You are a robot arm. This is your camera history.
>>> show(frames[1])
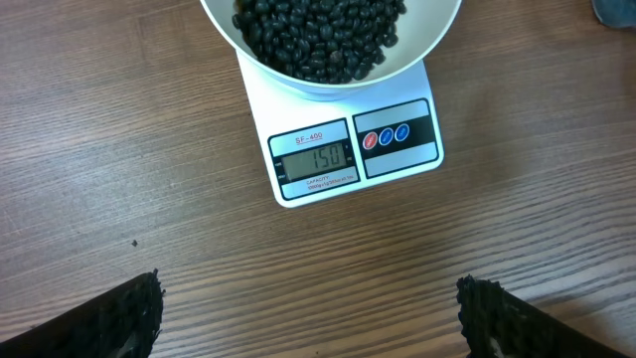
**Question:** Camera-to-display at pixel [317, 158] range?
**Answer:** approximately 10.7 inches

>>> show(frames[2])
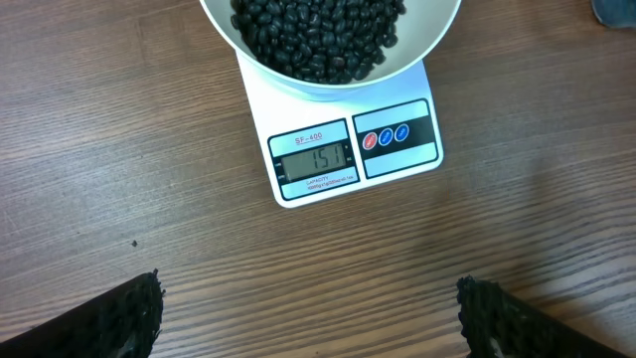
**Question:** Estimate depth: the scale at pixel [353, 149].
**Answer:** approximately 10.8 inches

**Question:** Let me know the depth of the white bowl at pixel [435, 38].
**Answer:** approximately 7.6 inches

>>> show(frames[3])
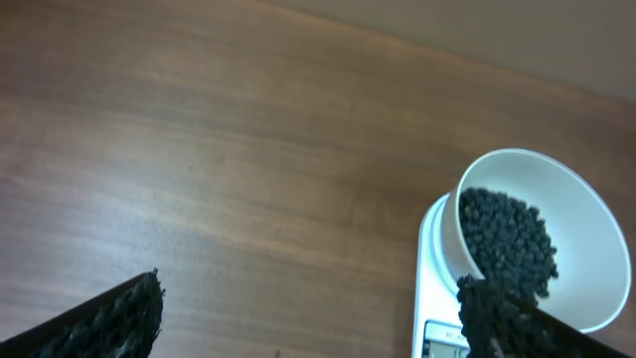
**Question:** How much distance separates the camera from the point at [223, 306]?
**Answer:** approximately 12.3 inches

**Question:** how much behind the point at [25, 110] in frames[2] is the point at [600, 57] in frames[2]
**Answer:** approximately 1.8 inches

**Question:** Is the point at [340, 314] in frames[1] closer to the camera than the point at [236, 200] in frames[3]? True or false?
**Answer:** true

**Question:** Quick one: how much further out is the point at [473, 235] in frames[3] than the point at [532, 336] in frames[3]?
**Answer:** approximately 9.8 inches

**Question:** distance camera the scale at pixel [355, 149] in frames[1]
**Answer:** approximately 10.8 inches

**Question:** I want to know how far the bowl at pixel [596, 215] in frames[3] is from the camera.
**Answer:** approximately 12.3 inches

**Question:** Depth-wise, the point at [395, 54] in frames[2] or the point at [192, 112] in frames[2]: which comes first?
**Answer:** the point at [395, 54] in frames[2]

